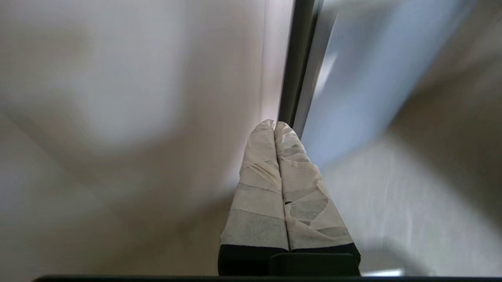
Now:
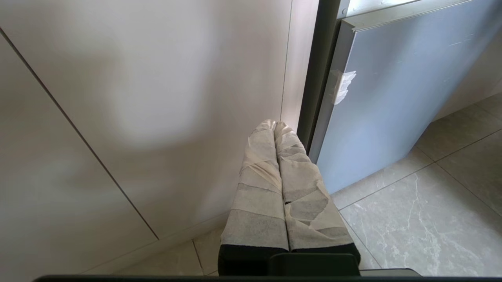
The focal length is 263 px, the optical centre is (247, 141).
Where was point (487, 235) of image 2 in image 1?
[453, 202]
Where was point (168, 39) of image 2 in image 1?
[135, 40]
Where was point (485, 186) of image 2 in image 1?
[452, 157]
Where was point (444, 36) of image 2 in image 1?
[419, 20]
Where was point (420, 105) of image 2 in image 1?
[396, 86]
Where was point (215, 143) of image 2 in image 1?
[195, 138]
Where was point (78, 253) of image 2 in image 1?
[62, 255]
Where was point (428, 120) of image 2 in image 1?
[403, 98]
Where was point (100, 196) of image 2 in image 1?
[79, 201]
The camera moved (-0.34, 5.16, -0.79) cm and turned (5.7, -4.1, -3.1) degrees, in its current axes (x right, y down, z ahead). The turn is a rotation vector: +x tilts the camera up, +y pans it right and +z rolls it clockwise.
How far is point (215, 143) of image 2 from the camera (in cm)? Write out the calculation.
Match in image 1: (195, 138)
Lens distortion: small
Corrected for the turn = (195, 138) rotated by (-5.7, 4.1, 3.1) degrees = (214, 162)
Parallax in y = 162 - 143 = 19 px
Pixels from centre = 162 - 141 = 21 px
Depth = (focal length * move down - pixels from centre * move ahead) / parallax = (263 * 5.16 - 21 * (-0.79)) / 19 = (1357.08 - (-16.59)) / 19 = 1373.67 / 19 = 72.3 cm
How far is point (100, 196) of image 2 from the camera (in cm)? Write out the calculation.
Match in image 1: (79, 201)
Lens distortion: small
Corrected for the turn = (79, 201) rotated by (-5.7, 4.1, 3.1) degrees = (97, 217)
Parallax in y = 217 - 196 = 21 px
Pixels from centre = 217 - 141 = 76 px
Depth = (focal length * move down - pixels from centre * move ahead) / parallax = (263 * 5.16 - 76 * (-0.79)) / 21 = (1357.08 - (-60.04)) / 21 = 1417.12 / 21 = 67.5 cm
